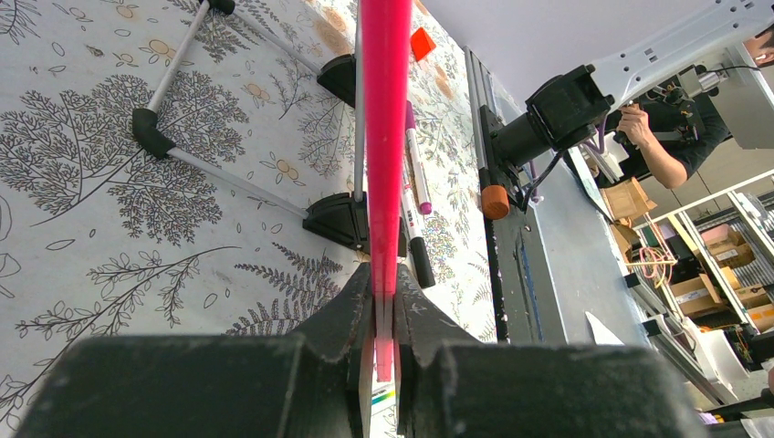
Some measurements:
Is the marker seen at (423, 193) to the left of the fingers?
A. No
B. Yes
A.
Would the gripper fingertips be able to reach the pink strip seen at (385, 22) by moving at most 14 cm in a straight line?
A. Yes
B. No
A.
